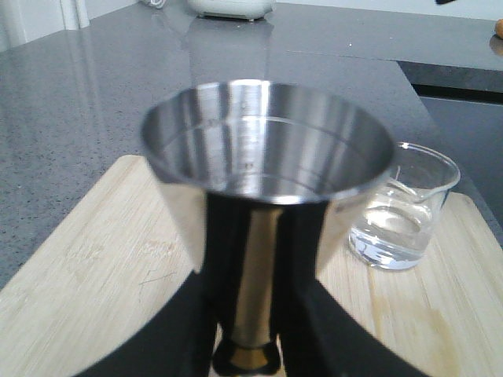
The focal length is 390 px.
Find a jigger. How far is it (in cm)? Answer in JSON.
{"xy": [268, 168], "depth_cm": 9.5}
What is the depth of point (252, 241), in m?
0.061
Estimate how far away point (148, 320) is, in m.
0.078
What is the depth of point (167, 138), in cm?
8.0
